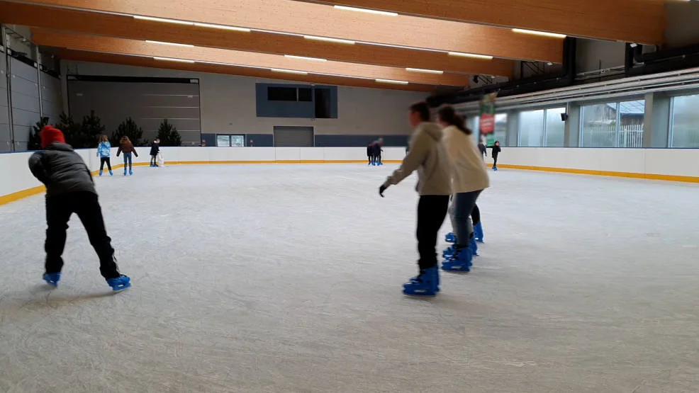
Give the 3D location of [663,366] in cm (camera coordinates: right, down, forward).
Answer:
(164, 89, 262)

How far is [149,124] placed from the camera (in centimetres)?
3086

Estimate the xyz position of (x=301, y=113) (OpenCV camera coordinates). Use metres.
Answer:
(-3.19, -5.53, 33.41)

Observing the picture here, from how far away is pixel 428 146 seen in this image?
11.9ft

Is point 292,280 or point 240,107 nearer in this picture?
point 292,280

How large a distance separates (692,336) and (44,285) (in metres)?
4.80

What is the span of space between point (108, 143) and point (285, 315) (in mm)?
16724

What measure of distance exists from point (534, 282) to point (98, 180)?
1521 cm

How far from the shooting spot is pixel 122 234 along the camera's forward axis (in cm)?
663

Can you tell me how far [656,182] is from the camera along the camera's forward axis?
49.3 ft

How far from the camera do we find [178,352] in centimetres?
281

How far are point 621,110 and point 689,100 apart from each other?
3.03 meters

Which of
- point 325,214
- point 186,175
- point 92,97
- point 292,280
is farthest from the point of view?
point 92,97

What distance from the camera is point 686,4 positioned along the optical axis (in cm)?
1678

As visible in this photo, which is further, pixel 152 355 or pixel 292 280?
pixel 292 280

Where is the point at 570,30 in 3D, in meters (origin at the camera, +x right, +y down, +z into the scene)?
(6.53, -4.93, 14.83)

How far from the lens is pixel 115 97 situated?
3014 centimetres

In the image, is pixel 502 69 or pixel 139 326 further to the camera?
pixel 502 69

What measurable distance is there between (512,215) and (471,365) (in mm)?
5998

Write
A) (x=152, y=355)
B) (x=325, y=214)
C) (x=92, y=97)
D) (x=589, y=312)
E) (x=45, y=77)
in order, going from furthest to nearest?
(x=92, y=97) > (x=45, y=77) > (x=325, y=214) > (x=589, y=312) > (x=152, y=355)

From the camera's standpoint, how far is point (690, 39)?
16.8 m

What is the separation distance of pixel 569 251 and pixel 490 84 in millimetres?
23811

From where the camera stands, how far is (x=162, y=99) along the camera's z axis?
30906mm
